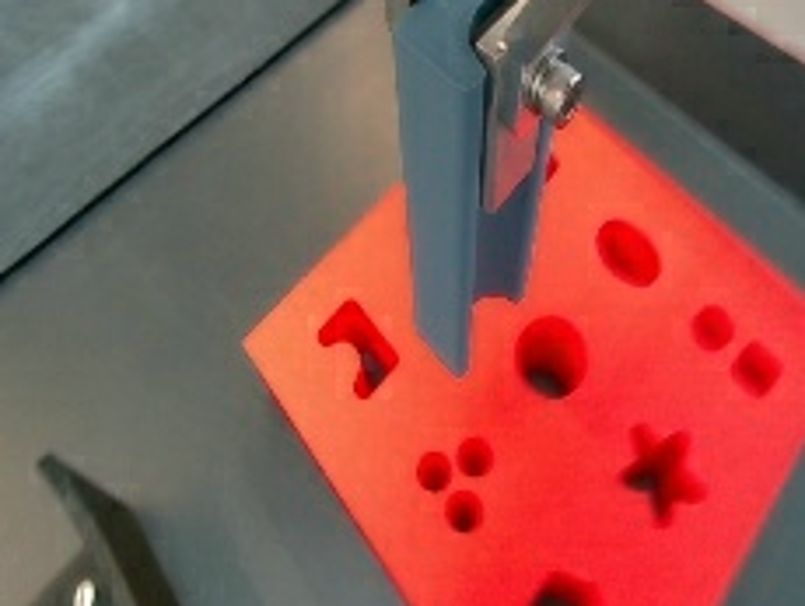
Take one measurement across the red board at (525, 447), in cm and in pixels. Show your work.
Physical size ≈ 22.8 cm
Edge pixels: (395, 579), (734, 239)
Apparent size = √((734 - 395)² + (579 - 239)²) = 480 px
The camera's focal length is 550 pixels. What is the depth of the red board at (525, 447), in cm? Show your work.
Depth = focal length × physical size / apparent size = 550 × 22.8 / 480 = 26.1 cm
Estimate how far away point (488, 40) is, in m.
0.114
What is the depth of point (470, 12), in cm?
12.1
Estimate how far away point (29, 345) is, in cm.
35.0
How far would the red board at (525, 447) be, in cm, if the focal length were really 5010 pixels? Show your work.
Depth = focal length × physical size / apparent size = 5010 × 22.8 / 480 = 238.0 cm
